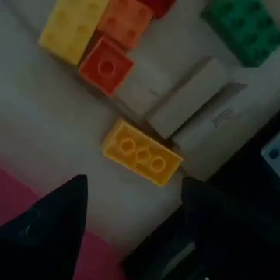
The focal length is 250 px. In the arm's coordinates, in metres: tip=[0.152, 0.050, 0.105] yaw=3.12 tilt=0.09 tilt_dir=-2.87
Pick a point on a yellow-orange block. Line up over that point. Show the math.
Yellow-orange block: at (142, 152)
Spot straight below the gripper: (116, 120)
Error right in the picture ≈ 0.023 m
Error up in the picture ≈ -0.028 m
Picture right, in the arm's axes = (cos(yaw), sin(yaw)) = (cos(3.12), sin(3.12)) = (-1.000, 0.022)
Picture up, in the arm's axes = (-sin(yaw), cos(yaw)) = (-0.022, -1.000)
Move = error right × picture right + error up × picture up = 0.023 × (-1.000, 0.022) + (-0.028) × (-0.022, -1.000) = (-0.022, 0.029) m
Goal = tip + move = (0.152, 0.050) + (-0.022, 0.029) = (0.130, 0.079) m
Distance to move = √((-0.022)² + 0.029²) = 0.036 m
Lined up before the move (within 0.02 m)? 0.036 ≥ 0.02, so no
